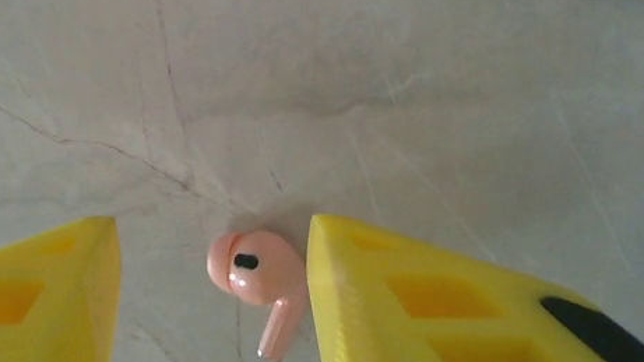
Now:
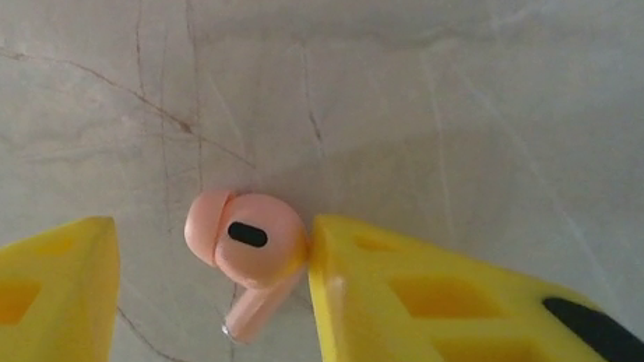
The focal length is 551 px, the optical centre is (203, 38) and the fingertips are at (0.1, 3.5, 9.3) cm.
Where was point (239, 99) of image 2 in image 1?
[219, 163]
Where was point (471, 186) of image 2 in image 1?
[400, 220]
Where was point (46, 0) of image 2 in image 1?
[80, 99]
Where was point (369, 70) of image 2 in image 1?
[306, 134]
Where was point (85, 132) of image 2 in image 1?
[116, 194]
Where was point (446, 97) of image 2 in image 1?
[366, 150]
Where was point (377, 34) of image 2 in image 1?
[307, 106]
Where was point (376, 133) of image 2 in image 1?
[321, 182]
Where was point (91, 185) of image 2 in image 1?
[125, 236]
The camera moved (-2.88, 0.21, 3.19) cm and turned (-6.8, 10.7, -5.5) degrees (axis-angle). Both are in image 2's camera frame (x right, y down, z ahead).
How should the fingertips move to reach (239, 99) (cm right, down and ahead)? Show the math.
Match in image 1: (219, 163)
Lens distortion: small
With the camera's turn undone = (219, 163) rotated by (6.8, -10.7, 5.5) degrees = (107, 93)
Shift in x = 107 - 239 = -132 px
Pixels from centre = 107 - 203 = -96 px
Depth = (focal length × move right - pixels from centre × move ahead) / shift = (551 × (-2.88) - (-96) × 3.19) / (-132) = (-1586.88 - (-306.24)) / (-132) = -1280.64 / (-132) = 9.7 cm
Right of the camera = (x - centre x) × depth / focal length = (239 - 203) × 9.7 / 551 = 0.6 cm
Down from the camera = (y - centre y) × depth / focal length = (99 - 38) × 9.7 / 551 = 1.1 cm
Offset = (right, down, depth) - fingertips = (0.6, 1.1, 9.7) - (0.1, 3.5, 9.3) = (0.5, -2.4, 0.4) cm
Between the fingers? no
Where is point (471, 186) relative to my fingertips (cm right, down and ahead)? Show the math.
Match in image 1: (400, 220)
Lens distortion: small
With the camera's turn undone = (400, 220) rotated by (6.8, -10.7, 5.5) degrees = (272, 155)
Shift in x = 272 - 471 = -199 px
Pixels from centre = 272 - 203 = 69 px
Depth = (focal length × move right - pixels from centre × move ahead) / shift = (551 × (-2.88) - 69 × 3.19) / (-199) = (-1586.88 - 220.11) / (-199) = -1806.99 / (-199) = 9.1 cm
Right of the camera = (x - centre x) × depth / focal length = (471 - 203) × 9.1 / 551 = 4.4 cm
Down from the camera = (y - centre y) × depth / focal length = (186 - 38) × 9.1 / 551 = 2.4 cm
Offset = (right, down, depth) - fingertips = (4.4, 2.4, 9.1) - (0.1, 3.5, 9.3) = (4.3, -1.1, -0.2) cm
Between the fingers? maybe
